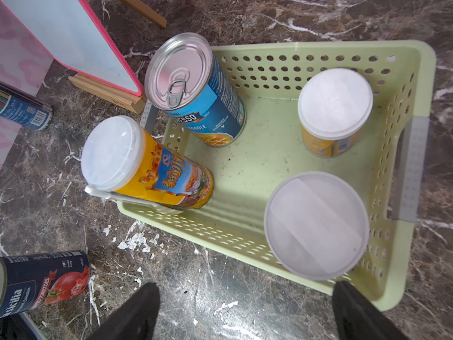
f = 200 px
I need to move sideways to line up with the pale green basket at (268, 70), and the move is 2.9 centimeters to the right.
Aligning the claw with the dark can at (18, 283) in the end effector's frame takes 29.5 centimeters to the left and 14.2 centimeters down.
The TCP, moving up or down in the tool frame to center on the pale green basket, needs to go 8.8 centimeters up.
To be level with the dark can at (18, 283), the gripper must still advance 11.3 centimeters.
